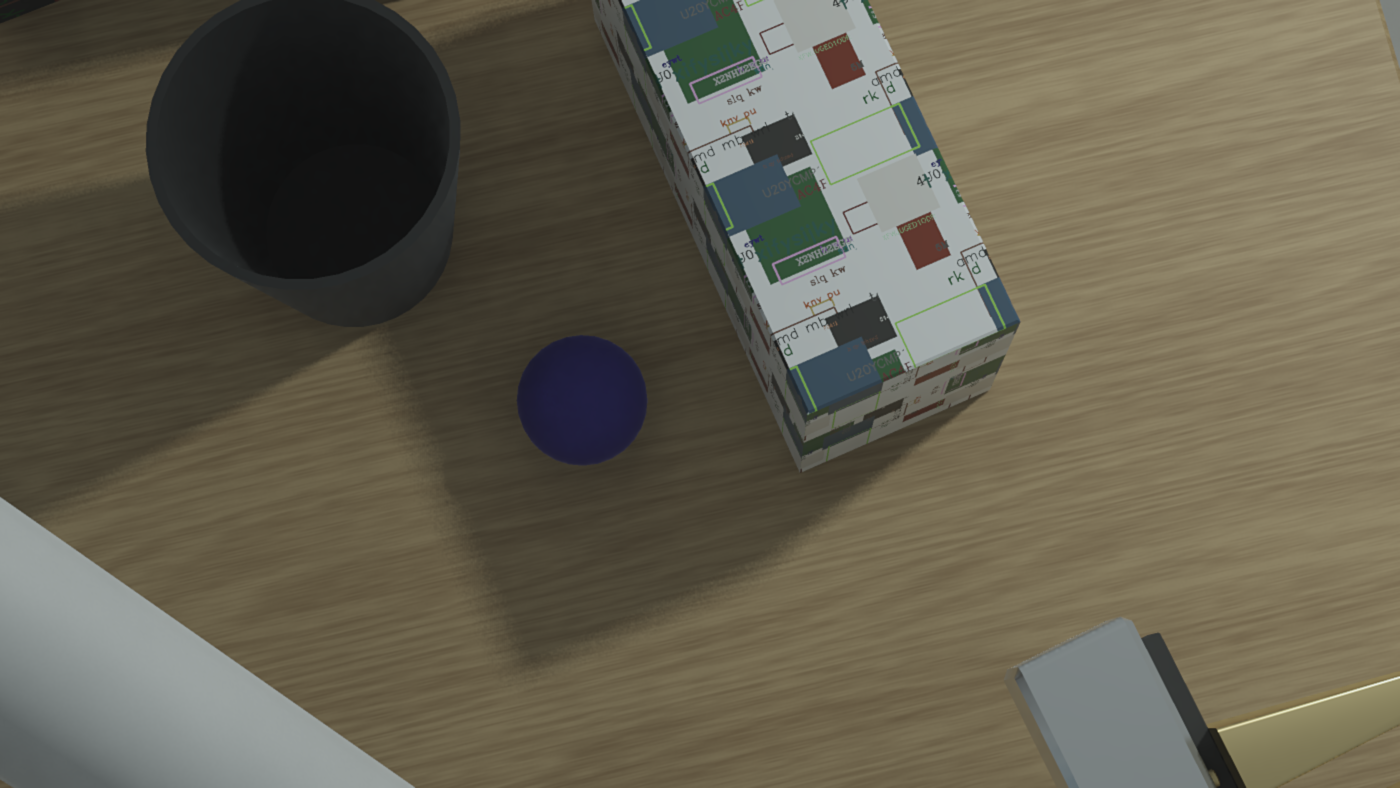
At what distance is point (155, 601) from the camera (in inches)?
33.70

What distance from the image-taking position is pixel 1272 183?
876 mm

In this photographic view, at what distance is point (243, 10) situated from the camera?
78.0 centimetres

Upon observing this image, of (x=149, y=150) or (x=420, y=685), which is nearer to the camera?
(x=149, y=150)

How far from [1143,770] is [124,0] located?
413 mm

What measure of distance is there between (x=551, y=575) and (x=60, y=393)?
0.542 feet

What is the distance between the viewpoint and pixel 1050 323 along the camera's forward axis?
34.20 inches

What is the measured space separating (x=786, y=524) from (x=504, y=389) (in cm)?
9.8

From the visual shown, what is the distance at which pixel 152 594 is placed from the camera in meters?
0.856

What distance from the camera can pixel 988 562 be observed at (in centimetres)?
85.4

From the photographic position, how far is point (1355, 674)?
846 millimetres

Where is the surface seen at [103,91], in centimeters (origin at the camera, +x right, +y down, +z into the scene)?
(-19.1, -9.7, 88.8)

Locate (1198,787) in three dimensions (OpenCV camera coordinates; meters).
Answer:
(0.130, 0.102, 0.721)

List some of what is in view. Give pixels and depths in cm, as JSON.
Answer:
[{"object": "ball", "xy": [582, 400], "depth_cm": 82.6}]

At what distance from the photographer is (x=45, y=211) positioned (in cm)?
88.0

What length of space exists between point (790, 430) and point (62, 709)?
0.993 feet

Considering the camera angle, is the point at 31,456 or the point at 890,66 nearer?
the point at 890,66
